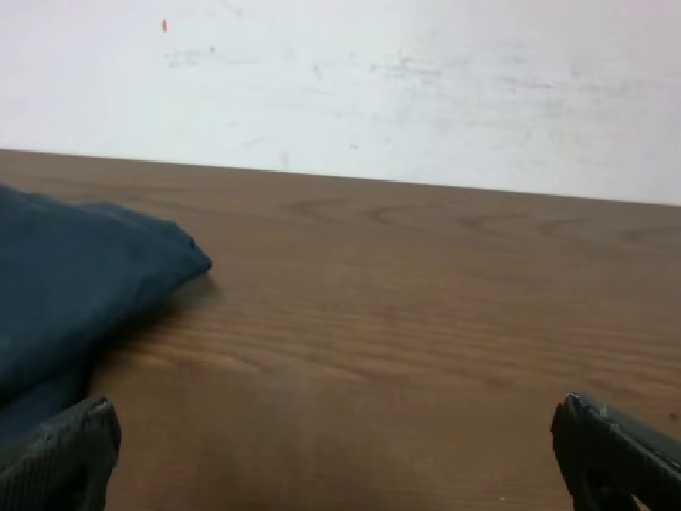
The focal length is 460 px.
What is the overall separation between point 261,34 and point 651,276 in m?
0.495

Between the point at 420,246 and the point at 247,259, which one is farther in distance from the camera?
the point at 420,246

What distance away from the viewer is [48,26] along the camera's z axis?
1.717ft

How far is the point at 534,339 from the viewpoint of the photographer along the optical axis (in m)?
0.372

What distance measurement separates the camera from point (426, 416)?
29.9 centimetres

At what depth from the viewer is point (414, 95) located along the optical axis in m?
0.554

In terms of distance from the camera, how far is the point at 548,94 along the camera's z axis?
0.551 meters

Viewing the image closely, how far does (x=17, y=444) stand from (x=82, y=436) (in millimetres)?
13

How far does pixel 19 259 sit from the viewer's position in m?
0.256

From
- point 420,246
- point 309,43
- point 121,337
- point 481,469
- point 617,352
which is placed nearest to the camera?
point 481,469

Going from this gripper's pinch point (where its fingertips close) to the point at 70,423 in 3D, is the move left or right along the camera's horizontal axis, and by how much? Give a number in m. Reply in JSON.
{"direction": "left", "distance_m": 0.046}

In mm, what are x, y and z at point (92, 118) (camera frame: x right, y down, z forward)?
(-313, -173, 577)

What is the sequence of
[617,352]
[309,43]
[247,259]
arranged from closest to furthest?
[617,352] → [247,259] → [309,43]

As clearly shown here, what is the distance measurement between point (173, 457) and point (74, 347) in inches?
3.25

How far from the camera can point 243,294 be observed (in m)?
0.388

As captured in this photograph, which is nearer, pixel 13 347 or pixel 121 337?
pixel 13 347

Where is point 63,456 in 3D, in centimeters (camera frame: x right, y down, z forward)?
(-4.7, 3.4, 7.7)

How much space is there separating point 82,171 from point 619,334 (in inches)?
23.86

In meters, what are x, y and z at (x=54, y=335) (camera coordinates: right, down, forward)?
(-0.147, 0.041, 0.234)

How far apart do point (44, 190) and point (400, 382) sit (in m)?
0.451

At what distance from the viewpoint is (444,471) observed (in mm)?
267

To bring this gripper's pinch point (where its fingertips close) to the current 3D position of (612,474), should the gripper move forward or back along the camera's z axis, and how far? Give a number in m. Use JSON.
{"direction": "back", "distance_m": 0.019}

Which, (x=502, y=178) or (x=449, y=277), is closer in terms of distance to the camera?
(x=449, y=277)

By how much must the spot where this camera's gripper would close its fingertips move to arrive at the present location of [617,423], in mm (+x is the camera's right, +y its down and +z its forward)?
(50, -5, -16)

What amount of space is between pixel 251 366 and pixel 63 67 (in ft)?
1.522

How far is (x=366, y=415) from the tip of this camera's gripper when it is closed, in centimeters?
21.3

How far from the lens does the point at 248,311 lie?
37.1 cm
